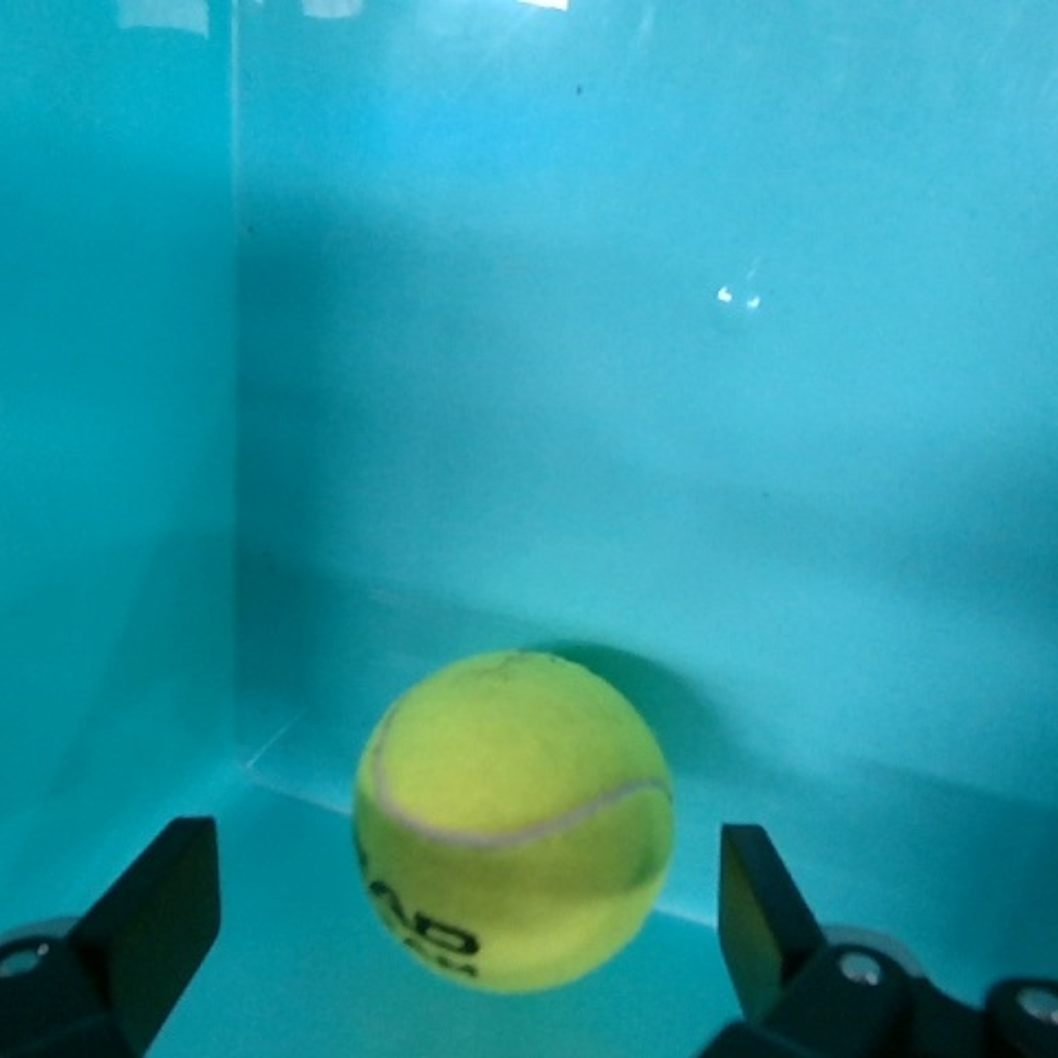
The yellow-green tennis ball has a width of 2.5 in.
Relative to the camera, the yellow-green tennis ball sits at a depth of 6.1 in.
